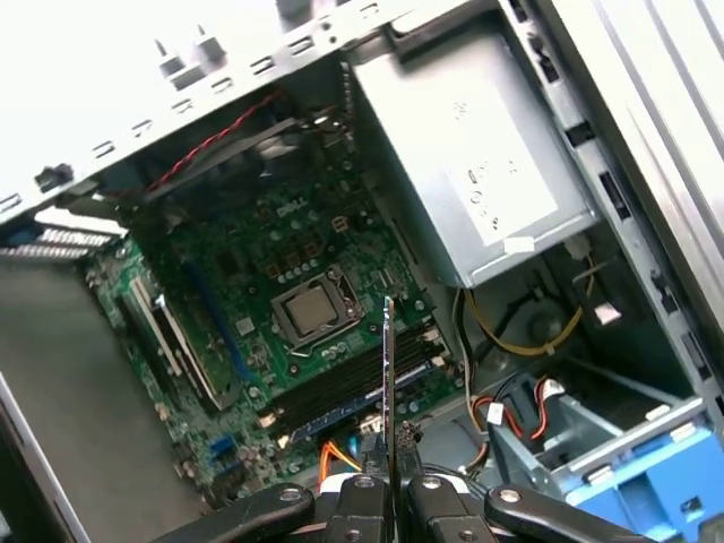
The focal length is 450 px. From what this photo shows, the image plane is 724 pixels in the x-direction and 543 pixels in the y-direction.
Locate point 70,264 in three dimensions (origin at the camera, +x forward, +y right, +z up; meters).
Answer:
(0.365, -0.238, 0.011)

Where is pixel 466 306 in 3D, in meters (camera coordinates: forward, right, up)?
(0.382, 0.090, -0.024)

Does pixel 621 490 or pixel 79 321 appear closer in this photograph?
pixel 621 490

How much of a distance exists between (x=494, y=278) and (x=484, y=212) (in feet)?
0.542

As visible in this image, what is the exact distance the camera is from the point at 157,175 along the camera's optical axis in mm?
235

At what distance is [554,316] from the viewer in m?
0.387

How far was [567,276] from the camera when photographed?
354 mm

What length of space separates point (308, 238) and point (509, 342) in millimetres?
195

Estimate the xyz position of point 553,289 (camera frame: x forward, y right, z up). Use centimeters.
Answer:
(38.7, 16.7, -1.0)

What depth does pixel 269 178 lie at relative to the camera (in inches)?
12.59

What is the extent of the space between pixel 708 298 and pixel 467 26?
183mm

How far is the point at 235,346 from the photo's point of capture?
37.6 cm

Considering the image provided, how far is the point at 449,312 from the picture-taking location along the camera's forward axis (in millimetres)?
387

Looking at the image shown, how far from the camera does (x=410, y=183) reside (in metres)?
0.241

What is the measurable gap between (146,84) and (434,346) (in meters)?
0.334

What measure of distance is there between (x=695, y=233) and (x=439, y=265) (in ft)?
0.435

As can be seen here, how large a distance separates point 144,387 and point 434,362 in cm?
24.5

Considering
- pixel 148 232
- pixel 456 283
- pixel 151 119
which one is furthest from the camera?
pixel 148 232

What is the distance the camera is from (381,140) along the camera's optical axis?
254 mm

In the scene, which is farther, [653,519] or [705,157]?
[705,157]

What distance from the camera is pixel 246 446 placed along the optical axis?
37.6 cm

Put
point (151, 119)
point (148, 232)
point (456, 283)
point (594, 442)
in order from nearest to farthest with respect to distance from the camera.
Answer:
point (151, 119) → point (456, 283) → point (594, 442) → point (148, 232)

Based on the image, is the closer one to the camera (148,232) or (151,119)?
(151,119)
